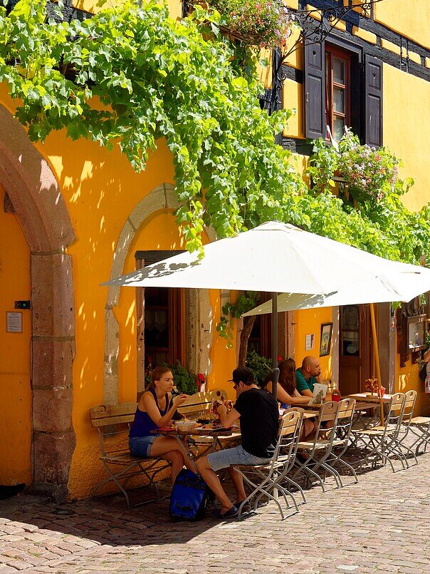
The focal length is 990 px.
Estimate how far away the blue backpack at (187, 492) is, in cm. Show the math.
Endpoints: (188, 469), (188, 521)
Real span ≈ 37.4 cm
Span in pixels = 521 - 469 = 52 px
Distance from the camera = focal length * real span / span in pixels = 990 * 37.4 / 52 = 712.0 cm
